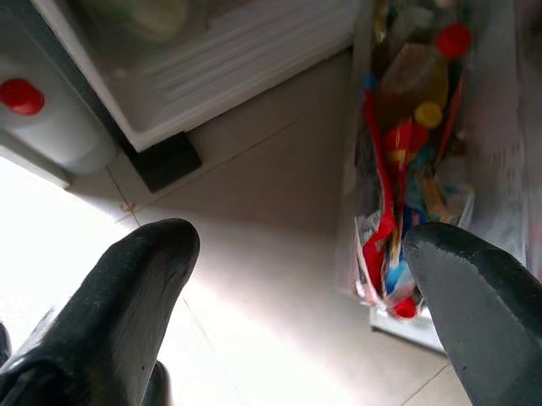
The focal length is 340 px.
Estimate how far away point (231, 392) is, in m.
0.594
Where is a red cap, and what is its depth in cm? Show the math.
Position in the image: (23, 95)
Edges: (22, 79), (22, 115)
Apparent span = 115 - 79 = 36 px
Physical span ~ 4.3 cm
Distance = focal length * physical span / apparent span = 340 * 4.3 / 36 = 40.6 cm
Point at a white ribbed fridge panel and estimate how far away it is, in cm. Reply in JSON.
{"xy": [229, 59], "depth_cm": 60.5}
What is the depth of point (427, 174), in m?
0.392
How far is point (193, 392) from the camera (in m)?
0.587
